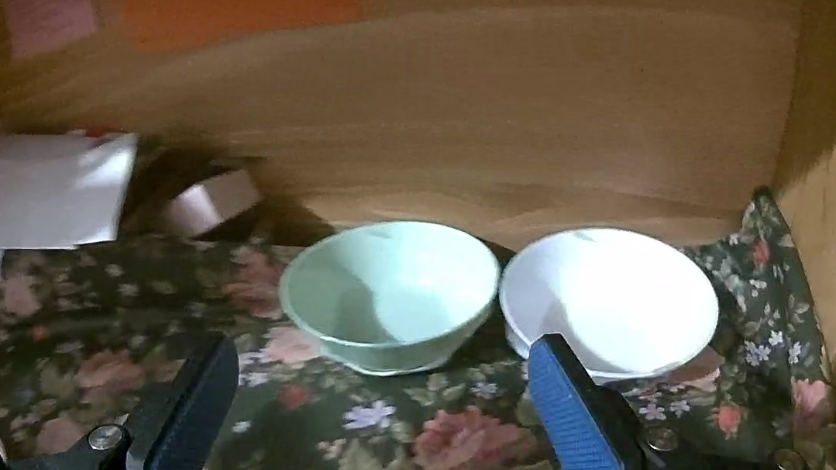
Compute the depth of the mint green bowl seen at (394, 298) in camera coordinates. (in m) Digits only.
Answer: 0.373
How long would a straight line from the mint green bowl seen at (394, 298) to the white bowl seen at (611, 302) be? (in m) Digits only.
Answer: 0.168
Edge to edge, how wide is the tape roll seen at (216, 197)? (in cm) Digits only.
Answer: 3.8
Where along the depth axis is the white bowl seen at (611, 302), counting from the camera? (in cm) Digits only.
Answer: 31.7
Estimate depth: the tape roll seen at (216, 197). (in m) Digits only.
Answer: 0.351
